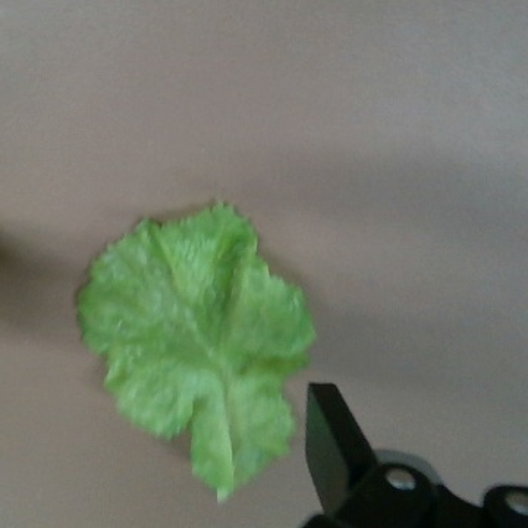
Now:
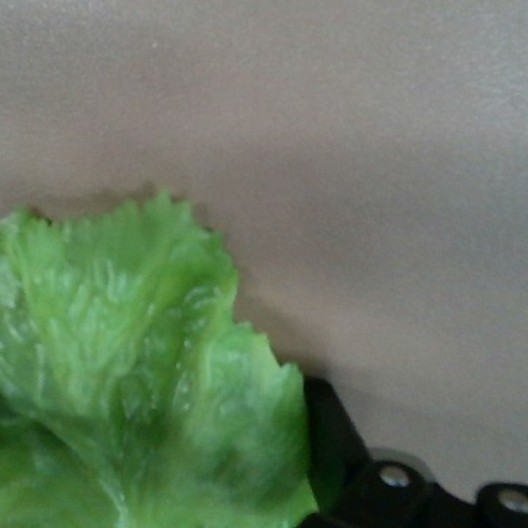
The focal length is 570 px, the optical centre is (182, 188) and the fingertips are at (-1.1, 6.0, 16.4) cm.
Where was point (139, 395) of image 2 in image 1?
[215, 293]
